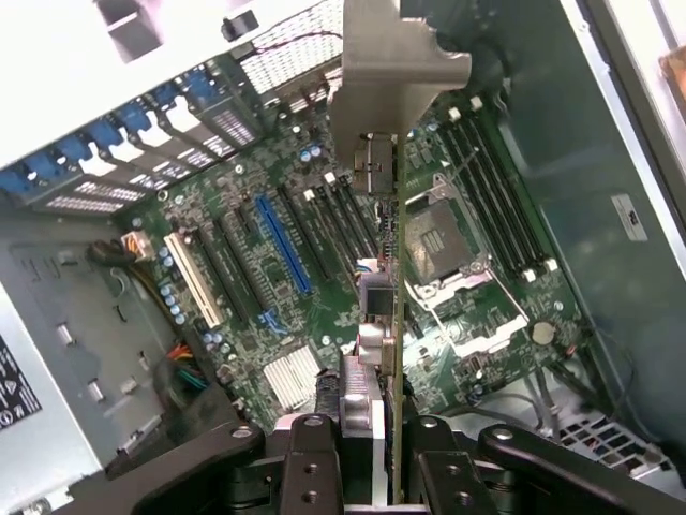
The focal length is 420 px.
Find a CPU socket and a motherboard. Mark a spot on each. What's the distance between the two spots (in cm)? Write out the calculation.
CPU socket: pixel (445, 231), depth ~ 36.0 cm
Motherboard: pixel (257, 321), depth ~ 36.7 cm
Difference across the image ~ 17.9 cm
Depth difference = 36.7 - 36.0 = 0.7 cm
Total distance = sqrt(difference across the image**2 + depth difference**2) = sqrt(17.9**2 + 0.7**2) = 17.9 cm
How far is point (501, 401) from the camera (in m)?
0.373
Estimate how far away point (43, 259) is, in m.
0.260
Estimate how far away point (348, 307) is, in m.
0.366
